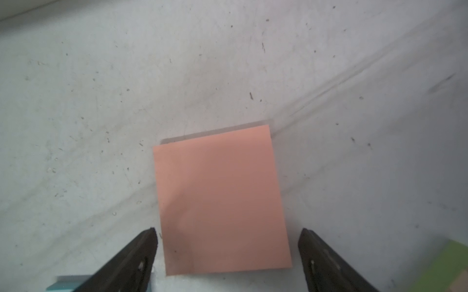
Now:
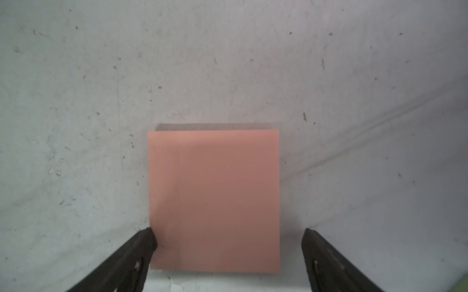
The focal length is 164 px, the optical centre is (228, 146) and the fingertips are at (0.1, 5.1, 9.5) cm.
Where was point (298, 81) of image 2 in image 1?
[242, 65]
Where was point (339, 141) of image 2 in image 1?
[287, 114]
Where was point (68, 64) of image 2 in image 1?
[61, 82]
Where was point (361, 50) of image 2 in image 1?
[298, 28]
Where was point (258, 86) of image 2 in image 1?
[207, 75]
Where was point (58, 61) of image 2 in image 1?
[54, 82]
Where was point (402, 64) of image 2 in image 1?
[339, 34]
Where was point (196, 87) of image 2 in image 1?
[156, 85]
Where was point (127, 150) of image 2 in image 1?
[104, 145]
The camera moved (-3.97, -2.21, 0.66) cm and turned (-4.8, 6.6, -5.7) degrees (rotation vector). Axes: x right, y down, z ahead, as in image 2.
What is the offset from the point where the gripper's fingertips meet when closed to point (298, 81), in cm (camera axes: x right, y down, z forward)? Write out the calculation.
Match in image 1: (242, 65)
Lens distortion: small
Without the rotation = (242, 65) rotated by (4.8, -6.6, 5.7) degrees = (232, 49)
Parallax in x = 232 − 298 = -66 px
Pixels from centre = 232 − 228 = 4 px
Depth = (focal length × move right − pixels from centre × move ahead) / parallax = (164 × (-3.97) − 4 × 0.66) / (-66) = (-651.08 − 2.64) / (-66) = -653.72 / (-66) = 9.9 cm
Right of the camera ≈ 4.3 cm
Down from the camera ≈ -3.7 cm
Offset = (right, down, depth) − fingertips = (4.3, -3.7, 9.9) − (0.1, 5.1, 9.5) = (4.2, -8.8, 0.4) cm
Between the fingers? no
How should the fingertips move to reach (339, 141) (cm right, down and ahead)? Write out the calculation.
Match in image 1: (287, 114)
Lens distortion: small
Without the rotation = (287, 114) rotated by (4.8, -6.6, 5.7) degrees = (271, 106)
Parallax in x = 271 − 339 = -68 px
Pixels from centre = 271 − 228 = 43 px
Depth = (focal length × move right − pixels from centre × move ahead) / parallax = (164 × (-3.97) − 43 × 0.66) / (-68) = (-651.08 − 28.38) / (-68) = -679.46 / (-68) = 10.0 cm
Right of the camera = (x − centre x) × depth / focal length = (339 − 228) × 10.0 / 164 = 6.8 cm
Down from the camera = (y − centre y) × depth / focal length = (141 − 146) × 10.0 / 164 = -0.3 cm
Offset = (right, down, depth) − fingertips = (6.8, -0.3, 10.0) − (0.1, 5.1, 9.5) = (6.7, -5.4, 0.5) cm
Between the fingers? no
